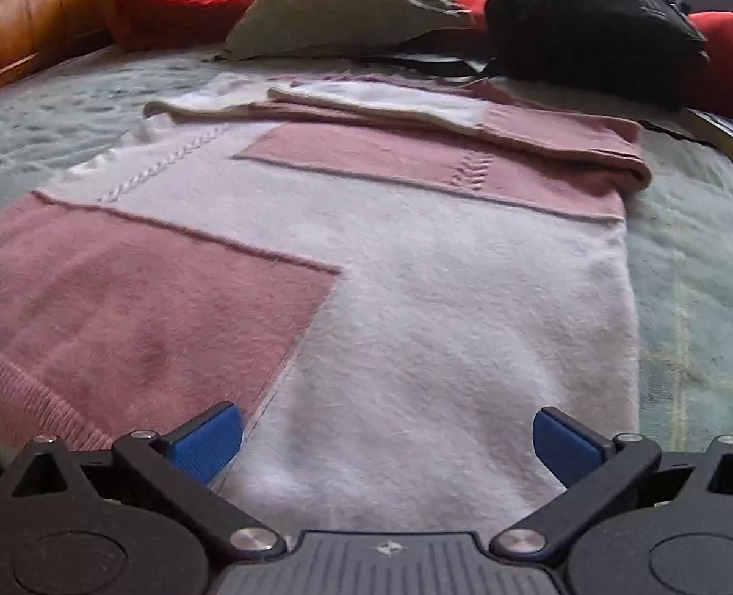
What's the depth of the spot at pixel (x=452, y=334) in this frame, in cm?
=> 19.0 cm
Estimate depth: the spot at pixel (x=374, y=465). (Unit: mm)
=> 149 mm
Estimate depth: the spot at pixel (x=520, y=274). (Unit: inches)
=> 8.6 in
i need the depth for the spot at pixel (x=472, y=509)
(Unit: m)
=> 0.137 m
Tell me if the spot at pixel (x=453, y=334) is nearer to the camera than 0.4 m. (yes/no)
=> Yes
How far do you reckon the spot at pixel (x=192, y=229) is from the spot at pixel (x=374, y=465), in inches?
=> 6.8 in
